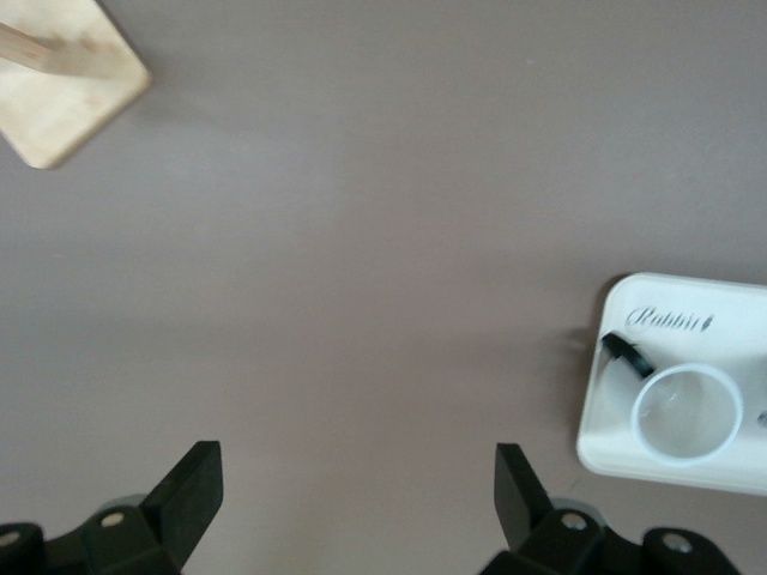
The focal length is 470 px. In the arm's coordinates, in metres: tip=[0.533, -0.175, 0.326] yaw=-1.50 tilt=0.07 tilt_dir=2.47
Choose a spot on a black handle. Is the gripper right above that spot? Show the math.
Black handle: at (618, 347)
Spot straight below the gripper: (392, 307)
Offset right in the image ≈ 0.215 m
Offset up in the image ≈ -0.032 m
Image right, in the arm's axes = (cos(yaw), sin(yaw)) = (cos(-1.50), sin(-1.50)) = (0.071, -0.997)
Image up, in the arm's axes = (-sin(yaw), cos(yaw)) = (0.997, 0.071)
Move = offset right × image right + offset up × image up = 0.215 × (0.071, -0.997) + (-0.032) × (0.997, 0.071) = (-0.017, -0.217) m
New position = tip + move = (0.533, -0.175) + (-0.017, -0.217) = (0.516, -0.392) m
Length of the move = √((-0.017)² + (-0.217)²) = 0.218 m
Lined up (within 0.02 m)? 0.218 ≥ 0.02, so no
